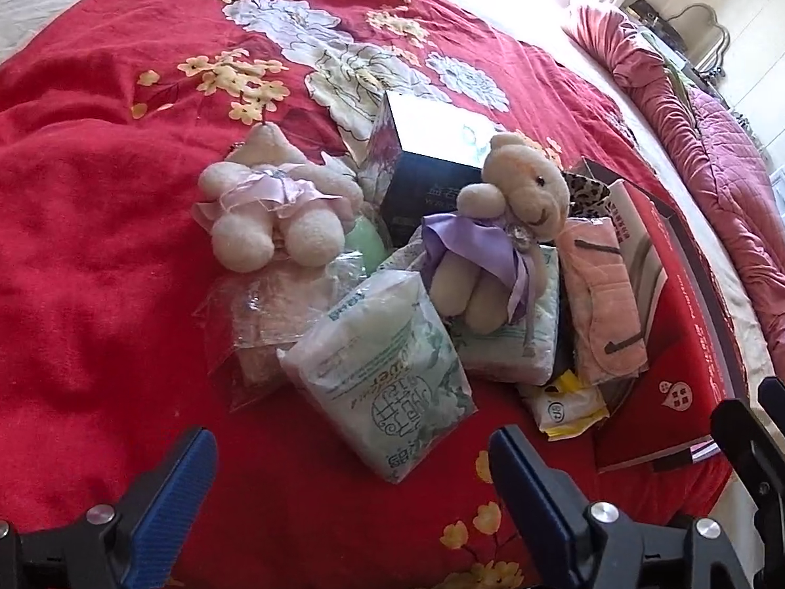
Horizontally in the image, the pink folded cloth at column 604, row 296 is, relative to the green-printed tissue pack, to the right.
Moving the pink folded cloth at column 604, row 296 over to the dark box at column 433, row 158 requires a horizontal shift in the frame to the left.
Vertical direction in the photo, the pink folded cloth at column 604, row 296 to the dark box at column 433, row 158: up.
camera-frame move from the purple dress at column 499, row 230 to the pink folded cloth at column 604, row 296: 0.074 meters to the right, 0.026 meters down and 0.027 meters forward
